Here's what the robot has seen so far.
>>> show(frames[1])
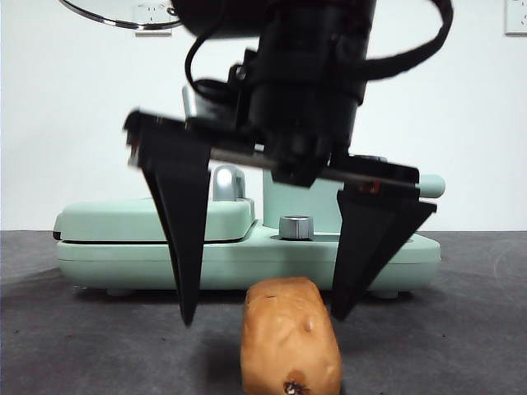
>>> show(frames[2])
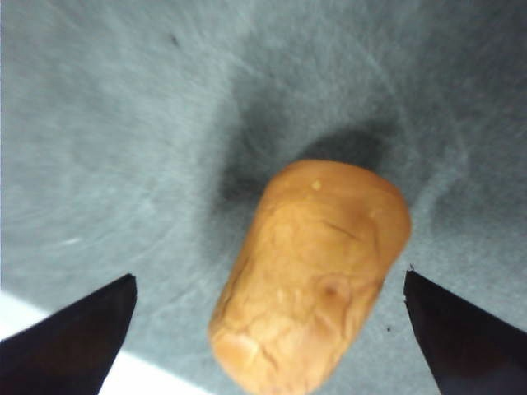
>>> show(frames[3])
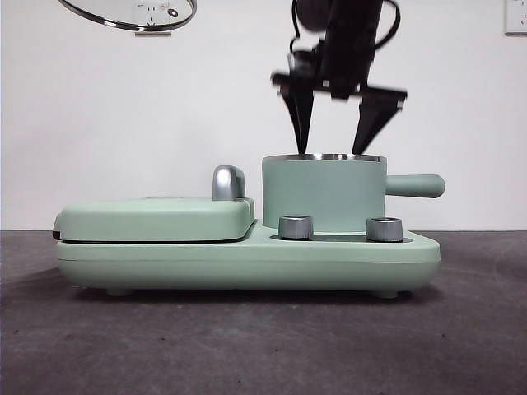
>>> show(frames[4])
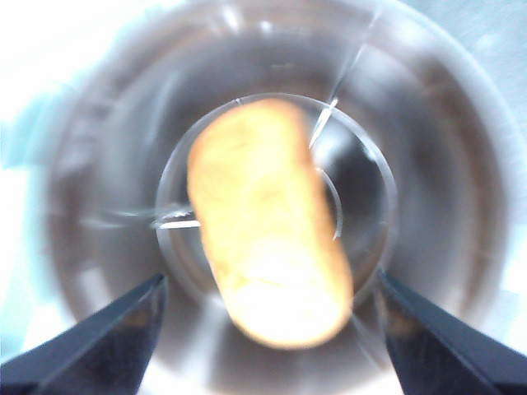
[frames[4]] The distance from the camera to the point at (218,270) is 131 millimetres.
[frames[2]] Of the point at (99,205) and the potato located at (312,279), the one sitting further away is the point at (99,205).
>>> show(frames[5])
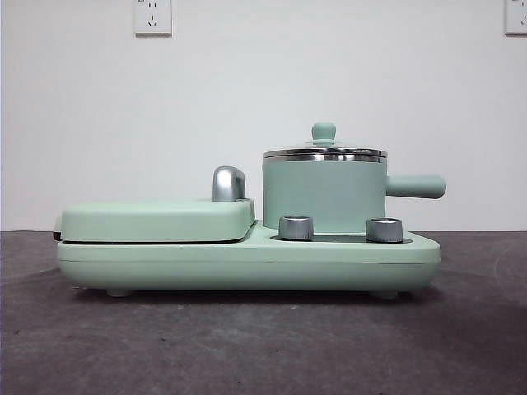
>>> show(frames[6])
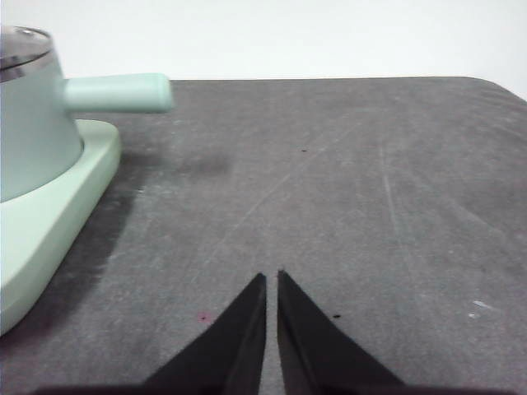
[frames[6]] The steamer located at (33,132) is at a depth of 265 millimetres.
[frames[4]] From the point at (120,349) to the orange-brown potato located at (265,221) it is 57 millimetres.
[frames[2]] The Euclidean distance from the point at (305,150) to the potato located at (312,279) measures 58 millimetres.
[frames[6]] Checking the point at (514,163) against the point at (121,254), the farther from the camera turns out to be the point at (514,163).
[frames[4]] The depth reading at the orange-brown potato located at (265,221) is 125 millimetres.
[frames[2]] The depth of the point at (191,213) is 161 millimetres.
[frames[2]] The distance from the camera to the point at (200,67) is 145 millimetres.
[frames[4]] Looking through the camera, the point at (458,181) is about 189 millimetres away.
